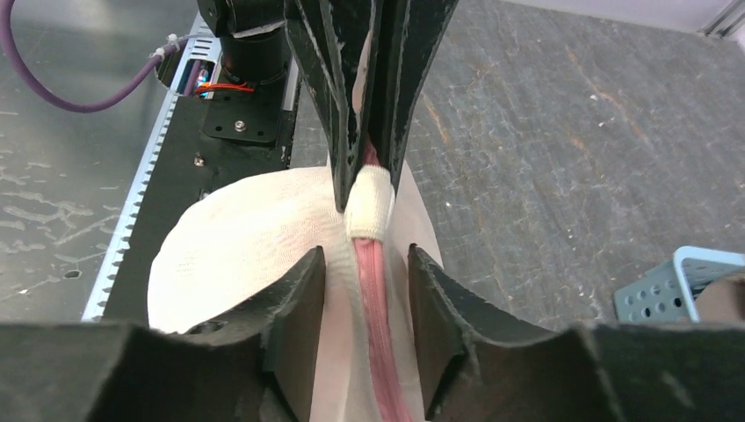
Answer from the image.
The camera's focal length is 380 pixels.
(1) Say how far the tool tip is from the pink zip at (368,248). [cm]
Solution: 3.3 centimetres.
